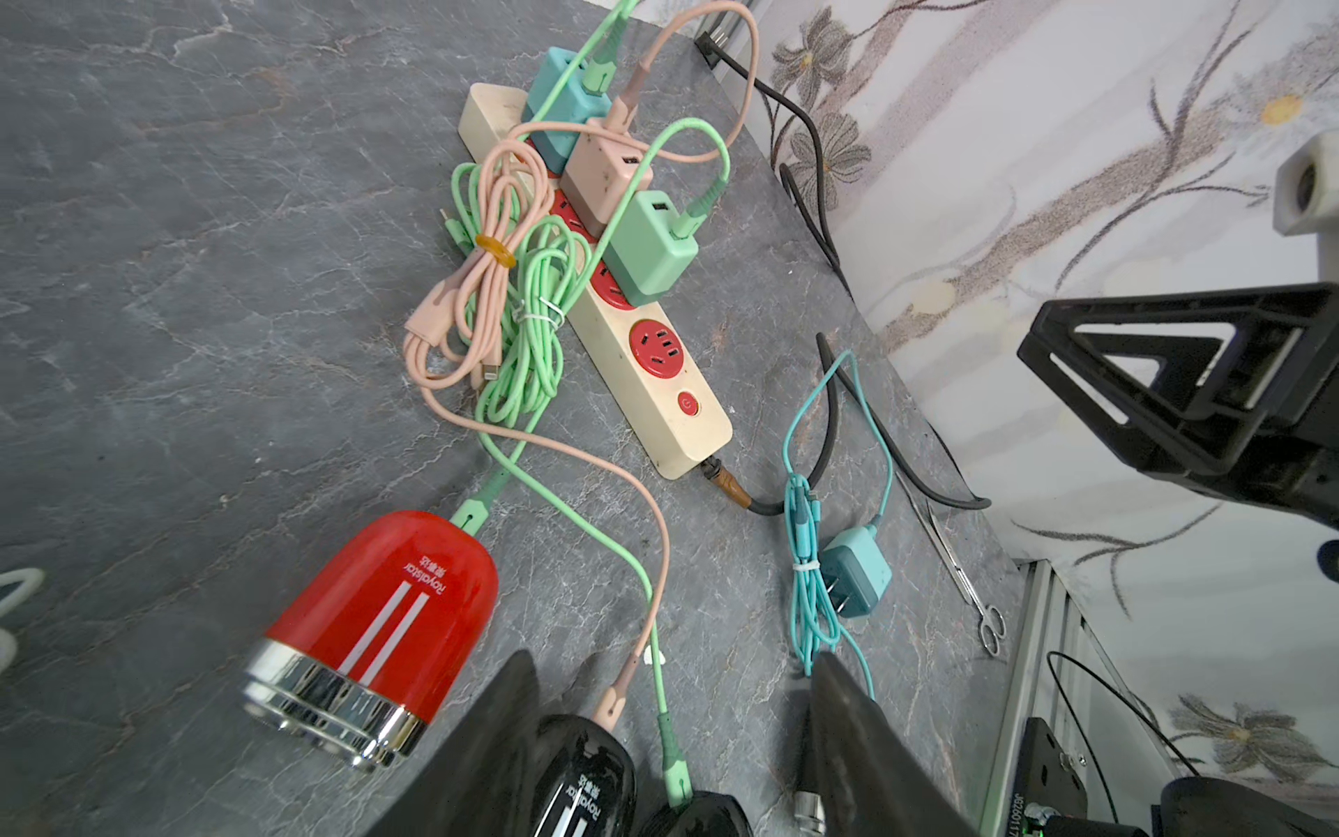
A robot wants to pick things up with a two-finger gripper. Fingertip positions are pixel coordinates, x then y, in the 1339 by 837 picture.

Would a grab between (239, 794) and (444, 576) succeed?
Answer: No

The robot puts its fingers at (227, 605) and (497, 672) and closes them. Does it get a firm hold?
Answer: Yes

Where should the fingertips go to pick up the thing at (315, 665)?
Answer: [[285, 565], [477, 686]]

